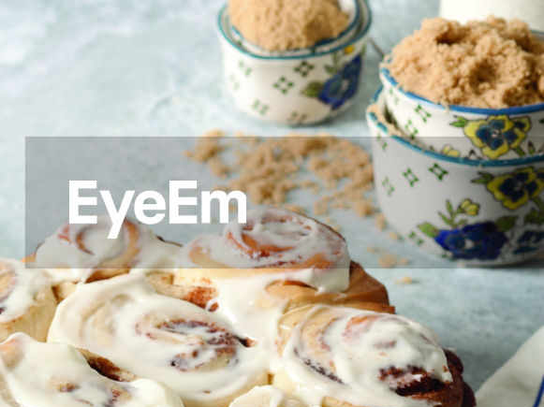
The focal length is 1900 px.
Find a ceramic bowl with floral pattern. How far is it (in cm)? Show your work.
Location: (463, 124)
Edge pixels: (385, 107), (543, 143)
Span in pixels = √((543 - 385)² + (143 - 107)²) = 162 px
True span ≈ 9.2 cm
Distance = focal length × true span / span in pixels = 1900 × 9.2 / 162 = 107.9 cm
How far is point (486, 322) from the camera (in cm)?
111.0
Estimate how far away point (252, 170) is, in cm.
125.0
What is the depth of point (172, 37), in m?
1.421
